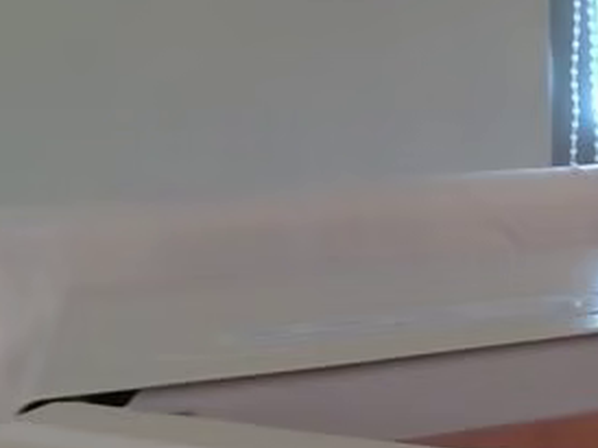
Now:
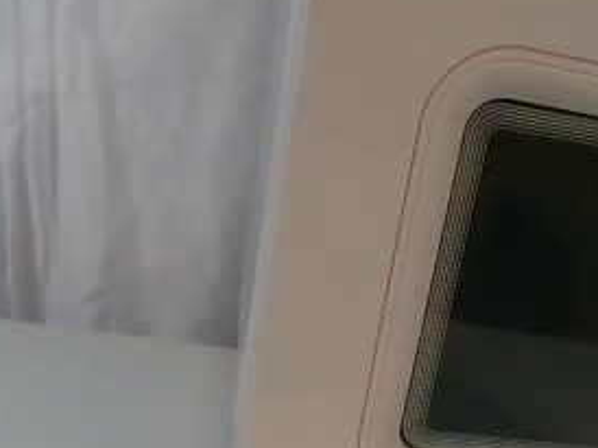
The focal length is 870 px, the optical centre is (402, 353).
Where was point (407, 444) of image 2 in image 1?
out of view
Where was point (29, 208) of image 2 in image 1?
out of view
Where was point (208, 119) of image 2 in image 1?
out of view
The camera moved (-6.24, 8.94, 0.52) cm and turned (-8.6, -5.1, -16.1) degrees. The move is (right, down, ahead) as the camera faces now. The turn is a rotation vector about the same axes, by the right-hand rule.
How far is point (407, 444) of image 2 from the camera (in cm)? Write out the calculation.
In image 1: out of view, so can't triangulate
Depth by eye: about 30.6 cm
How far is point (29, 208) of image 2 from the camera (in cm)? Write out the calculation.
In image 1: out of view, so can't triangulate
Depth by eye: about 56.9 cm
